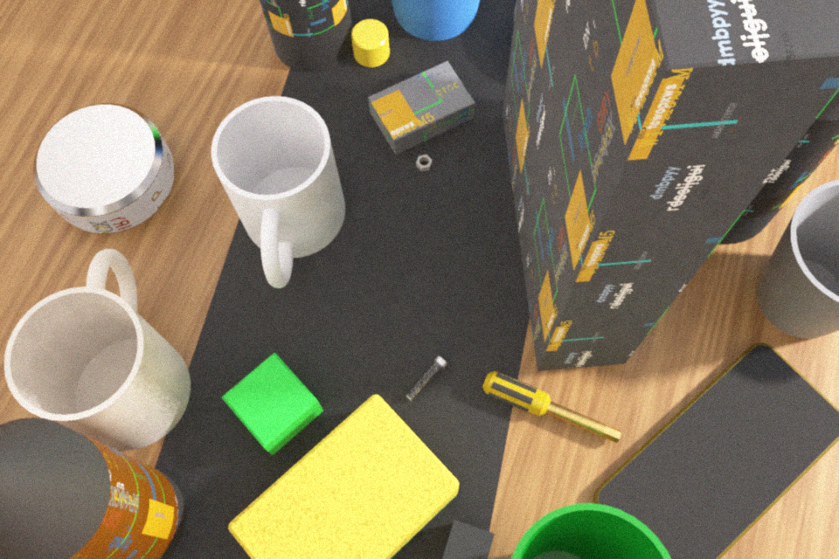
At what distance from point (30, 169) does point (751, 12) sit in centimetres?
50.2

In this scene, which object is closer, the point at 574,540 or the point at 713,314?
the point at 574,540

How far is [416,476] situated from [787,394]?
231 millimetres

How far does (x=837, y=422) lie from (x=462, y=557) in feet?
0.780

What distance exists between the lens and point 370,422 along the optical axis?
0.465m

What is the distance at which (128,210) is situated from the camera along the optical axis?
0.531 m

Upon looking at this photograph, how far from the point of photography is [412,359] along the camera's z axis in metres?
0.516

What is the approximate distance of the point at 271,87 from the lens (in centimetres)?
59.3

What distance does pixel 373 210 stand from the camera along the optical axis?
1.821 ft

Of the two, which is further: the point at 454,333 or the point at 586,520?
the point at 454,333

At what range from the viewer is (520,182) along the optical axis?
0.518m

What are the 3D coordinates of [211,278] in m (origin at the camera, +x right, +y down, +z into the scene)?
(-0.137, -0.001, 0.540)

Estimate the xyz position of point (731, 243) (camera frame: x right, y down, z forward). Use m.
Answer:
(0.205, -0.024, 0.539)

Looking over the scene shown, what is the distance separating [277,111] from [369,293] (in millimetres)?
128

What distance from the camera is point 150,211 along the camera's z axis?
0.548 metres

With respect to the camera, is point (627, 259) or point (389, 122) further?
point (389, 122)

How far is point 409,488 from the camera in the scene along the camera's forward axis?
45.1 centimetres
